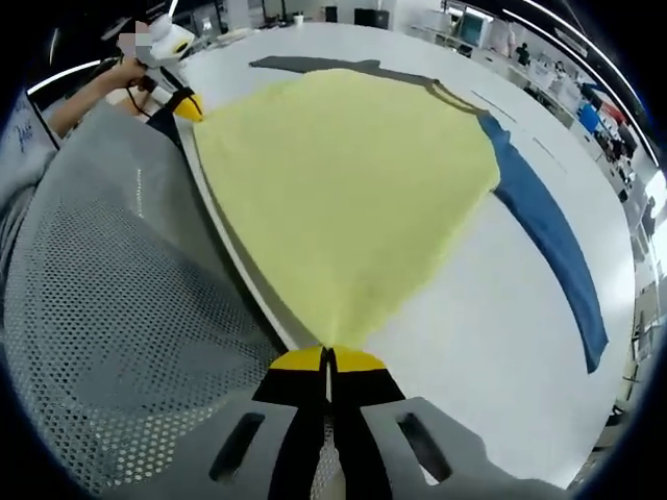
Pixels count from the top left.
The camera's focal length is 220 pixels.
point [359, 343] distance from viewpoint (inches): 5.3
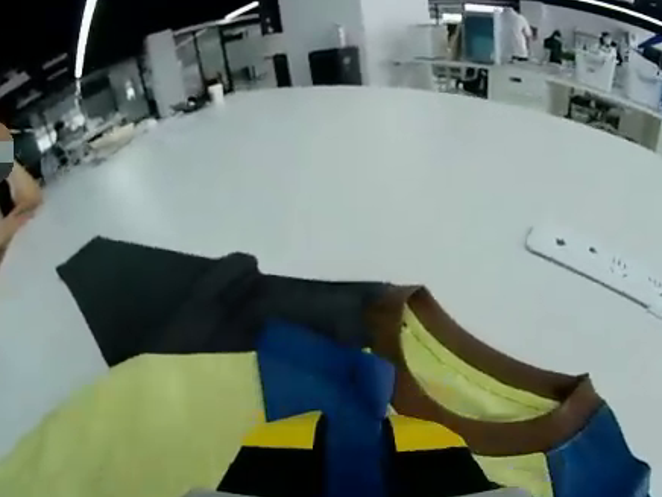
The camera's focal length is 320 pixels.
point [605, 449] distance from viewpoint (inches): 3.6
